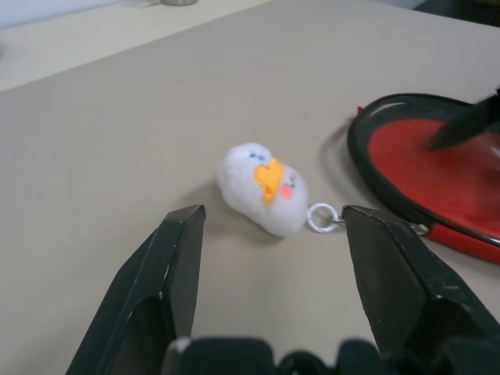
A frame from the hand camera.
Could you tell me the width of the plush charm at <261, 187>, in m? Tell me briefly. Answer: A grasp on the plush charm at <261, 187> requires a jaw opening of about 0.040 metres.
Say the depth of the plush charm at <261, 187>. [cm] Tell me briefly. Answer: In camera coordinates, the plush charm at <261, 187> has a depth of 18.3 centimetres.
